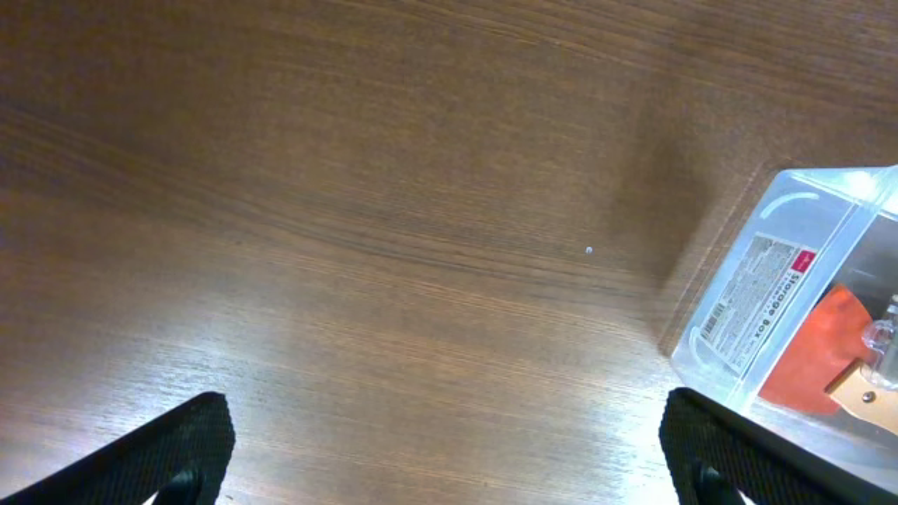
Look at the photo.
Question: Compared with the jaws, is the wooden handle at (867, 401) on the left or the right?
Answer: Right.

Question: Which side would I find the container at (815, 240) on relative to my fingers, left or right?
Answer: Right.

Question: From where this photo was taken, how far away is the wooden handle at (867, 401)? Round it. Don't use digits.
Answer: Thirteen inches.

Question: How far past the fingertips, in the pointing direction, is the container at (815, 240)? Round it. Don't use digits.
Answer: Six inches.

